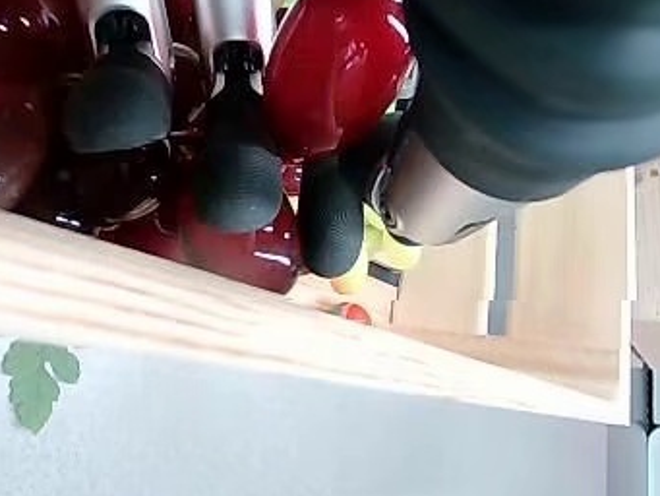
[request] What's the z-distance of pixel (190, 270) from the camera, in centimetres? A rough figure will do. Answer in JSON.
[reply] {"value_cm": 9}
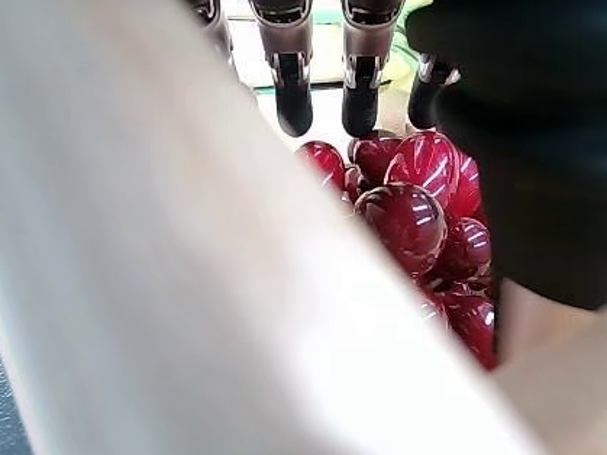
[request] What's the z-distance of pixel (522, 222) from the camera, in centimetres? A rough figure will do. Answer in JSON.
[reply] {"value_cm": 8}
